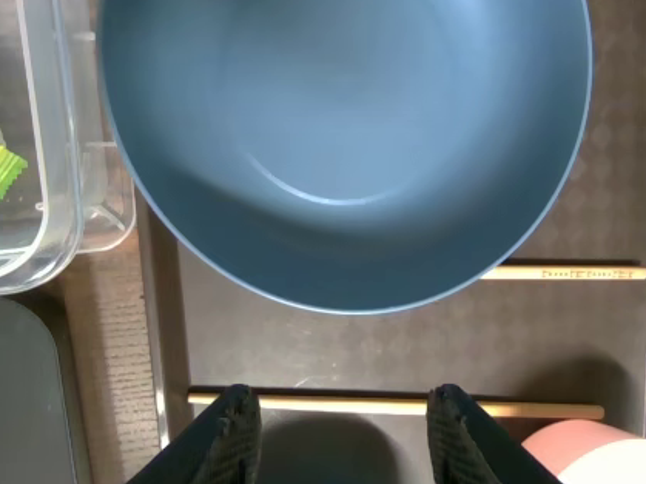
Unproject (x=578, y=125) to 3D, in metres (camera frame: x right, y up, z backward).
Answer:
(0.115, 0.052, -0.219)

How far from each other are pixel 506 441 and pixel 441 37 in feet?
0.733

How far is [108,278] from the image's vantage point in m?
0.235

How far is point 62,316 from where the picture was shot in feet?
0.765

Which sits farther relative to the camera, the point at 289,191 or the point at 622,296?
the point at 622,296

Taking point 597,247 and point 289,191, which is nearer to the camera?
point 289,191

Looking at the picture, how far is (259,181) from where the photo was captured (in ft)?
0.785

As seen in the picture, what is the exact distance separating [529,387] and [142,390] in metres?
0.213

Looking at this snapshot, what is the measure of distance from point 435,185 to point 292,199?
7.3cm

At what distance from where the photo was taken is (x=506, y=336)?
28.2cm

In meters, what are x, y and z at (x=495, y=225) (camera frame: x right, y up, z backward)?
(0.080, 0.007, -0.229)

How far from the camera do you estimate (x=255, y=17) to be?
23.0 centimetres

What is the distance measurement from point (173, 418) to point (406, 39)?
220 mm

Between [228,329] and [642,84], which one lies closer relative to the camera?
[228,329]

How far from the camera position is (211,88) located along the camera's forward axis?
22.8 cm

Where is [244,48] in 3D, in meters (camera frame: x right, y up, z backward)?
(-0.036, 0.089, -0.231)

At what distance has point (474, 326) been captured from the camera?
0.277m

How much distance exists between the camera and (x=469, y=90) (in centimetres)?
25.1

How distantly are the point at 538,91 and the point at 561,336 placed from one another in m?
0.145

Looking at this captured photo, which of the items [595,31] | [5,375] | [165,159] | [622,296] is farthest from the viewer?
[622,296]

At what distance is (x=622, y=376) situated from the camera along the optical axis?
0.990ft

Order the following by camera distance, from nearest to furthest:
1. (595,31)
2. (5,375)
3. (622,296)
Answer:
(5,375) → (595,31) → (622,296)

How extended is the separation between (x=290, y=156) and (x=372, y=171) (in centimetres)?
4.2
